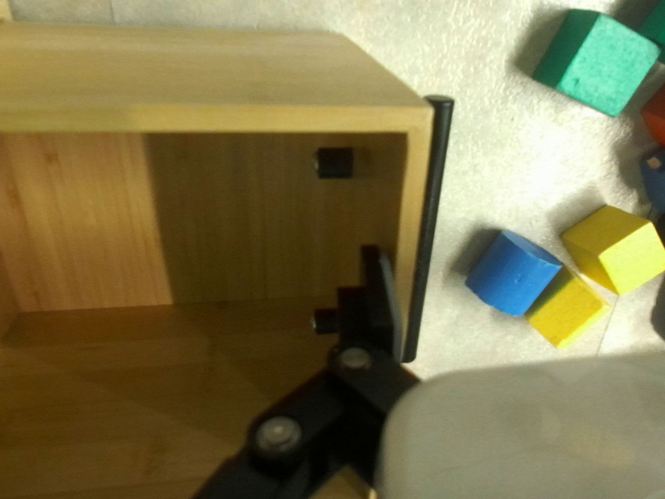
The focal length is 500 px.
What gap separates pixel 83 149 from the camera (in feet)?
0.79

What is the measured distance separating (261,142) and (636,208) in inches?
9.29

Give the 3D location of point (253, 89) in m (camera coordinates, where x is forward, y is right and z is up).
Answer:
(0.124, -0.019, 0.039)

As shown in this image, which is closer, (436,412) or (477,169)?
(436,412)

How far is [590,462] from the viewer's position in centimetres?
6.5

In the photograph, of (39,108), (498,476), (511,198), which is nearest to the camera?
(498,476)

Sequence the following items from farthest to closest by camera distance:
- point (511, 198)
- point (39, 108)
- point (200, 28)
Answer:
point (511, 198)
point (200, 28)
point (39, 108)

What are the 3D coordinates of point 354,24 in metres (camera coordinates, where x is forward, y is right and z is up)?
(0.242, 0.011, 0.109)

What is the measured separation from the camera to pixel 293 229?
277mm

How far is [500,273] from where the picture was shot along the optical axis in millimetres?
292

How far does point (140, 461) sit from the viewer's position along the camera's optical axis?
0.20 metres

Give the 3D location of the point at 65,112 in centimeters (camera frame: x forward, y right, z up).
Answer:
(10.3, -5.4, 2.8)

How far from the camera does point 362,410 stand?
99 millimetres

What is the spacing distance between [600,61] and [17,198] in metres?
0.29

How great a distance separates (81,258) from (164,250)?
4.3cm

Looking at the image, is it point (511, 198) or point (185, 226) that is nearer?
point (185, 226)

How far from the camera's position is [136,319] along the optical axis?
277 mm

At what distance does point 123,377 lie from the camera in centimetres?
23.8

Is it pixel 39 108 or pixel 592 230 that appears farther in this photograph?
pixel 592 230

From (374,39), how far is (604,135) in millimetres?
146

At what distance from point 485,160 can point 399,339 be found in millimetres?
198

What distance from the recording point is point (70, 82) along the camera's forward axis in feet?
0.40

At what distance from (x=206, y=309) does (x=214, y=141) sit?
0.10 meters
